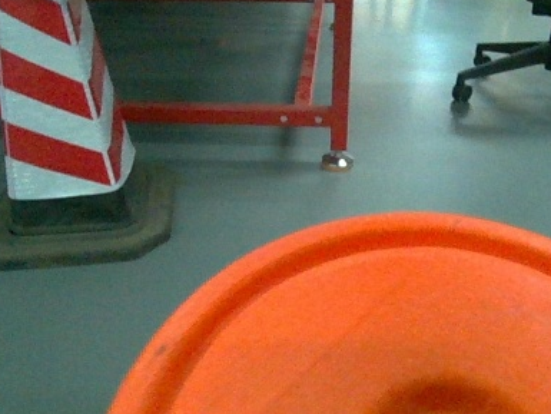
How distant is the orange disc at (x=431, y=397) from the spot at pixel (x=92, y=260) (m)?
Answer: 1.072 meters.
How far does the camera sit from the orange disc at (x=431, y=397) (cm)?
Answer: 7.8 centimeters.
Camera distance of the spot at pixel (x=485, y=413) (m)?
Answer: 0.076 meters.
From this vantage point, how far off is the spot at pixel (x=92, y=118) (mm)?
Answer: 1050 millimeters.
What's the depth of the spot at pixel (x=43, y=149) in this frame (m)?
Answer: 1.060 meters.
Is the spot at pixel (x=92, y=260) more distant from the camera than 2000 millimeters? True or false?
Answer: False.
